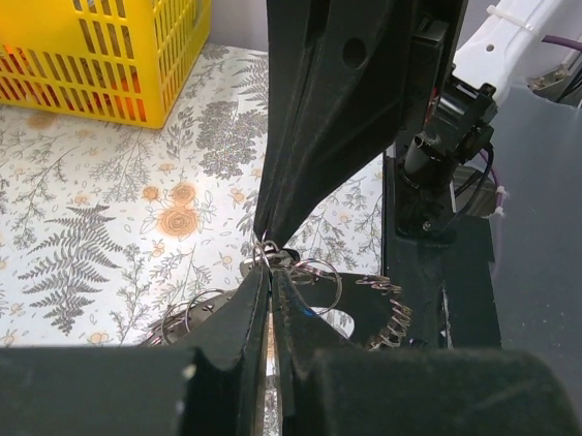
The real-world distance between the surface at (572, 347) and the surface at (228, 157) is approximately 44.1 cm.
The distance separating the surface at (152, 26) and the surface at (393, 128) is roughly 34.4 cm.
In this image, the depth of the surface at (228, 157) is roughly 53.3 cm.
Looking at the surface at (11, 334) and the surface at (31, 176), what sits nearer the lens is the surface at (11, 334).
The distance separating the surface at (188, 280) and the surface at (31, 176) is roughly 24.9 cm.
